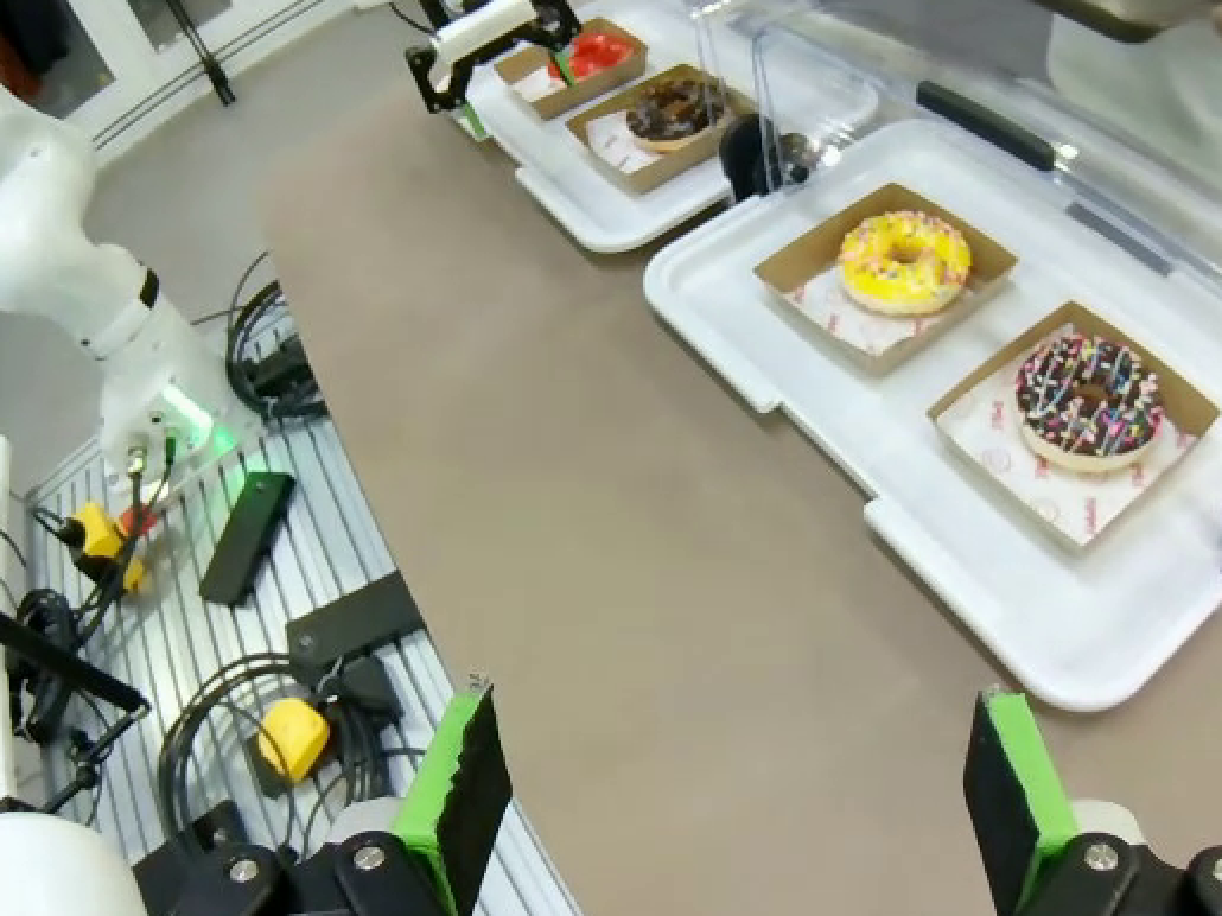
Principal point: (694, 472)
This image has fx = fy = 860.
[request] Output the position of the yellow donut relative to the camera: x, y, z in centimetres, axes x right, y down, z forward.
[reply] [14.9, -14.5, 58.0]
